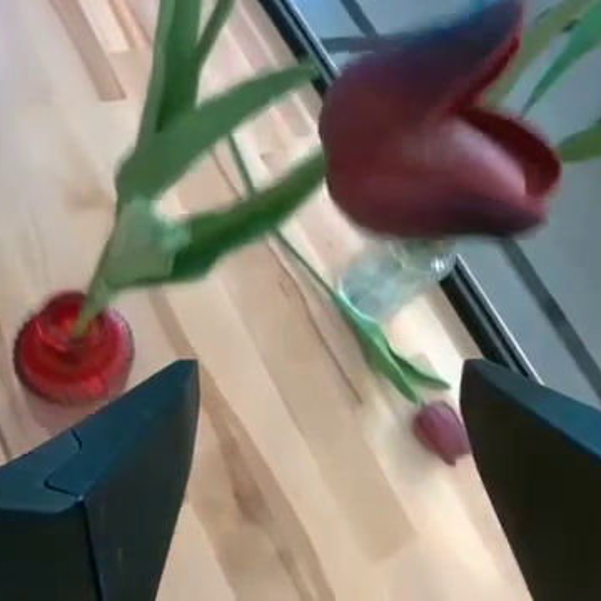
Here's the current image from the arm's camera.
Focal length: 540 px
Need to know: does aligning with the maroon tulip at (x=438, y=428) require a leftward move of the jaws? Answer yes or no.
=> no
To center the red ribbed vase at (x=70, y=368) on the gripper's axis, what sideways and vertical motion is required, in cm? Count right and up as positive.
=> (-11.6, -6.7)
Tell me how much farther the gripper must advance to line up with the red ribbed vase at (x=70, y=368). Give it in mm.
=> 132
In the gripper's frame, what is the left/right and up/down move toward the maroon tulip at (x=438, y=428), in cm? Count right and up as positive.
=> (9.5, -17.2)
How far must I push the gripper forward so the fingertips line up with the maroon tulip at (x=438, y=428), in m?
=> 0.237
